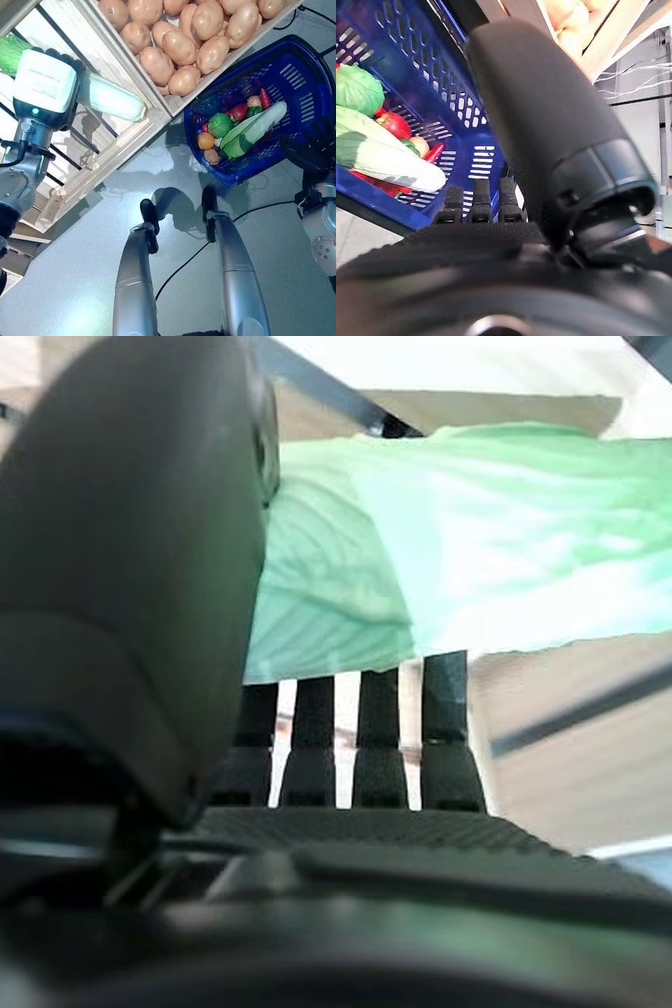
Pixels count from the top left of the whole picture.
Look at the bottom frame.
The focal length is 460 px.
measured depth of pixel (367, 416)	19.4 cm
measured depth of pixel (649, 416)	19.1 cm
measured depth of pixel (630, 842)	21.6 cm
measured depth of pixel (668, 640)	21.6 cm
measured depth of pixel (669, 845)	20.6 cm
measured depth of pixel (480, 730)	29.4 cm
